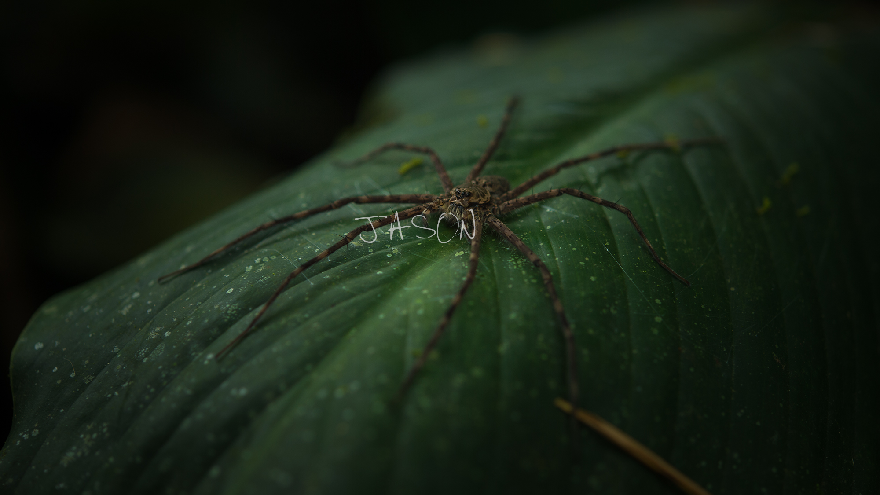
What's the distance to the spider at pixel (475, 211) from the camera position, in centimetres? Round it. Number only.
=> 8
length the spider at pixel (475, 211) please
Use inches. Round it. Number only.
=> 4
